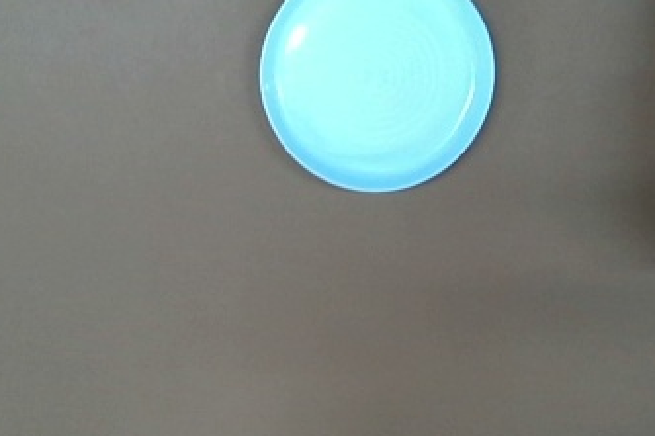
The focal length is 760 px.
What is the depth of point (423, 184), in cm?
63.1
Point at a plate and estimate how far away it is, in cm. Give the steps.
Location: (376, 57)
Opposite edges: (261, 73), (493, 73)
Apparent size = 493 - 261 = 232 px
Actual size ≈ 18.5 cm
Depth = focal length * actual size / apparent size = 760 * 18.5 / 232 = 60.6 cm
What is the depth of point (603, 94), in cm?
61.2
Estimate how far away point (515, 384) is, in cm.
65.7
